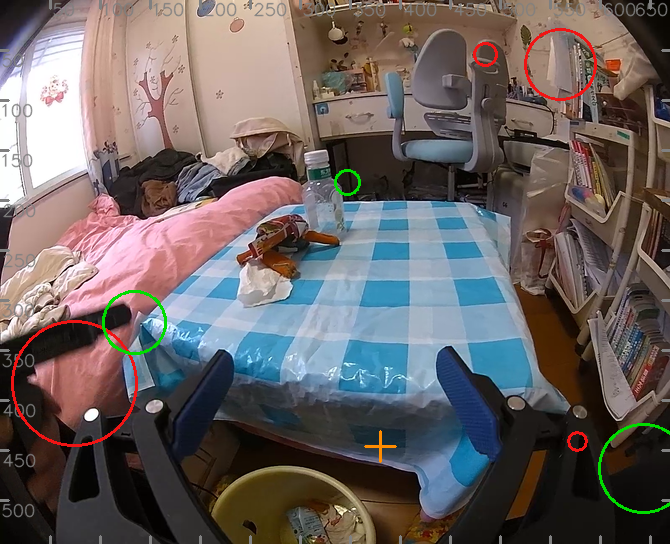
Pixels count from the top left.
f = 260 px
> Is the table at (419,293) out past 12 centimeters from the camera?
yes
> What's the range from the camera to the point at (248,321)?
Approximately 28.7 centimeters.
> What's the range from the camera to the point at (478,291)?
Its depth is about 26.8 centimeters.
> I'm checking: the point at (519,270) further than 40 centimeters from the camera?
yes
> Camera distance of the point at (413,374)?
It's roughly 19.3 centimeters from the lens.
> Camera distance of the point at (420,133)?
Close to 100.6 centimeters.
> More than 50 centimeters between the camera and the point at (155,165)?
yes
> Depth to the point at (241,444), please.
Somewhere near 53.4 centimeters.
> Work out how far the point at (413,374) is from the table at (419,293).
About 11.7 centimeters, straight-line.
